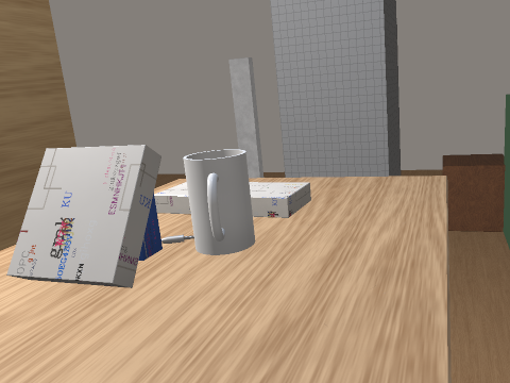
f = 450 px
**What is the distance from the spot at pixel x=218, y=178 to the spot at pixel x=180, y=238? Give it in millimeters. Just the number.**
116

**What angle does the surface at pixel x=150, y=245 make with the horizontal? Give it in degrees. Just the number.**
90

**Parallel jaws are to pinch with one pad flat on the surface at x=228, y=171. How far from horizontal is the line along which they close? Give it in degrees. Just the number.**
0

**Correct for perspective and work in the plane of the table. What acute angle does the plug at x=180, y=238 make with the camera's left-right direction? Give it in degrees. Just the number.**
4

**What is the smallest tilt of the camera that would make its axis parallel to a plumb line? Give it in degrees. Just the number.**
77

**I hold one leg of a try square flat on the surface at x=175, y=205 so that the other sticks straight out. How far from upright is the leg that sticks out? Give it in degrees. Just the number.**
90

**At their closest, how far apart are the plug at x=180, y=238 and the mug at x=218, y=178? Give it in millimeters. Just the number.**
7

